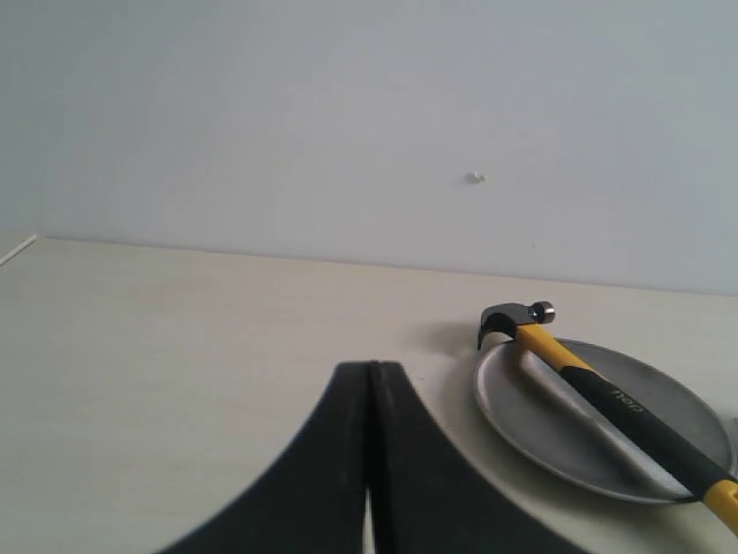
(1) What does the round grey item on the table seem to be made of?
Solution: Metal, by the look of it
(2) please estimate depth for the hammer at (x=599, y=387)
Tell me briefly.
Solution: The estimated depth of the hammer at (x=599, y=387) from the camera is 45.7cm.
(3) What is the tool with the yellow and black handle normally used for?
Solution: Driving in and pulling out nails
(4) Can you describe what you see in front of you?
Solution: A claw hammer with a yellow and black handle rests across a round grey plate on the right side of a pale table, with a plain light wall behind and my dark gripper in the foreground.
